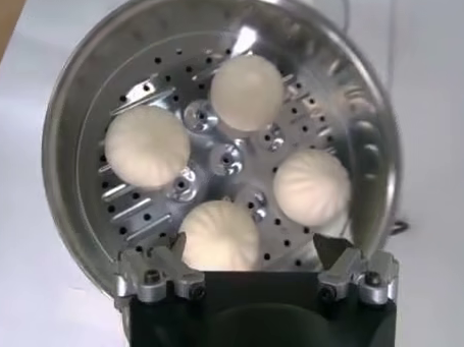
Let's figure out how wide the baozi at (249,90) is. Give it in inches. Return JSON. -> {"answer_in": 2.9}
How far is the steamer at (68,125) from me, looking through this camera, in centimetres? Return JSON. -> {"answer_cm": 27.4}
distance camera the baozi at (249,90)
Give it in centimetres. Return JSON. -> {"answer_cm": 31.3}
